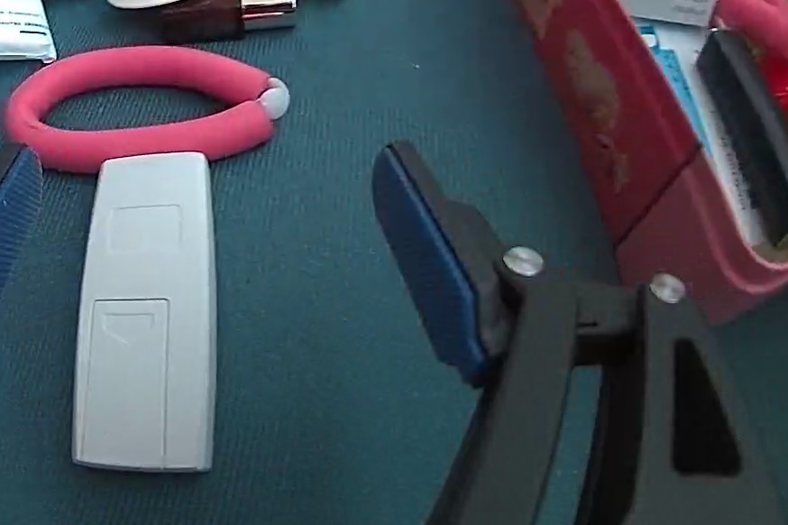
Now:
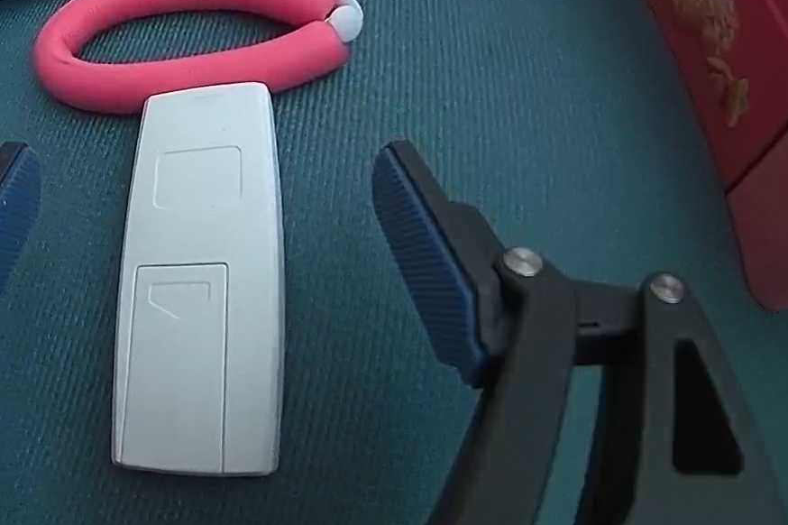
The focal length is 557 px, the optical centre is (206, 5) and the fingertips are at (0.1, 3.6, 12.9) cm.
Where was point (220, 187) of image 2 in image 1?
[164, 237]
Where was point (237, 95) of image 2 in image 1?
[179, 161]
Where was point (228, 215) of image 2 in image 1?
[170, 260]
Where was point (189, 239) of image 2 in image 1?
[137, 279]
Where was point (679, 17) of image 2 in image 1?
[576, 99]
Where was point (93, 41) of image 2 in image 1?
[55, 108]
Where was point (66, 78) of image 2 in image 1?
[32, 139]
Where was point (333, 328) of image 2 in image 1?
[256, 354]
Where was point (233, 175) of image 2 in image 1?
[175, 228]
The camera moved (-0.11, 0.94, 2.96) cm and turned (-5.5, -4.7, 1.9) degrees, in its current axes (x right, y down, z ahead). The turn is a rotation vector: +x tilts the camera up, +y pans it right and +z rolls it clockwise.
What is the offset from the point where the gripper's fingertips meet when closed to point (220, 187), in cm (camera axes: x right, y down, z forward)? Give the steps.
In image 1: (164, 237)
Lens distortion: too large to triangulate
Depth ~ 13.2 cm
Right of the camera ~ 0.3 cm
Down from the camera ~ 4.5 cm
From the fingertips = (right, down, depth) - fingertips = (0.3, 4.5, 13.2) - (0.1, 3.6, 12.9) = (0.2, 0.9, 0.3) cm
Between the fingers? yes
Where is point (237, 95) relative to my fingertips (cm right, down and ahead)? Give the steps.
In image 1: (179, 161)
Lens distortion: too large to triangulate
Depth ~ 14.9 cm
Right of the camera = (x - centre x) * depth / focal length = (237 - 206) * 14.9 / 557 = 0.8 cm
Down from the camera = (y - centre y) * depth / focal length = (95 - 5) * 14.9 / 557 = 2.4 cm
From the fingertips = (right, down, depth) - fingertips = (0.8, 2.4, 14.9) - (0.1, 3.6, 12.9) = (0.7, -1.2, 2.0) cm
Between the fingers? no
